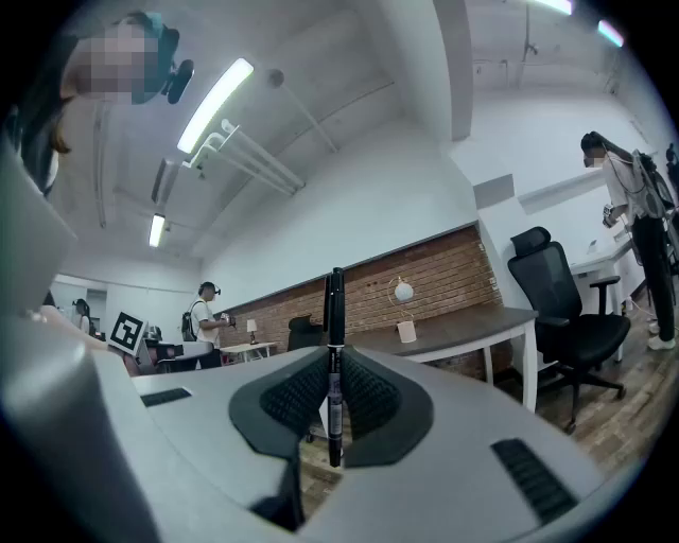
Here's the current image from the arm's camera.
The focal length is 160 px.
[request] I'm trying to tell which is farther from the camera, the surface at (302, 179) or the marker at (336, 340).
[reply] the surface at (302, 179)
[request] Distance, the surface at (319, 294) to the marker at (336, 340)?
[reply] 1.83 metres
[request] For the surface at (475, 189) and the surface at (476, 335), which is farther from the camera?
[reply] the surface at (475, 189)
